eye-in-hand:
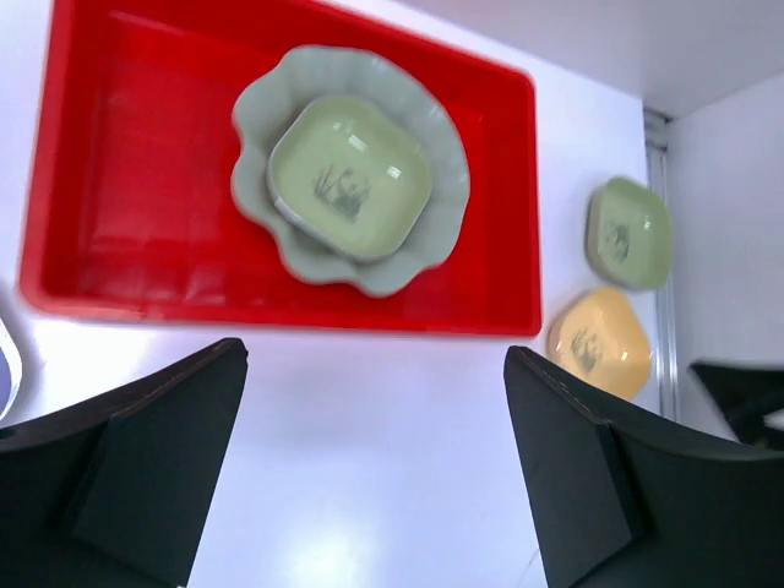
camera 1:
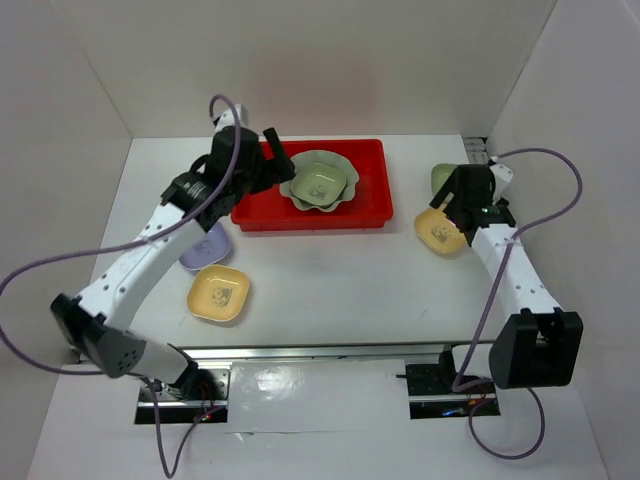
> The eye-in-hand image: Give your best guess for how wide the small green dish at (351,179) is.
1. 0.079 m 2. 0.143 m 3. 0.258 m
2
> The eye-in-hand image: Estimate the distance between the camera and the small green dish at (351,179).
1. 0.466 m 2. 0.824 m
1
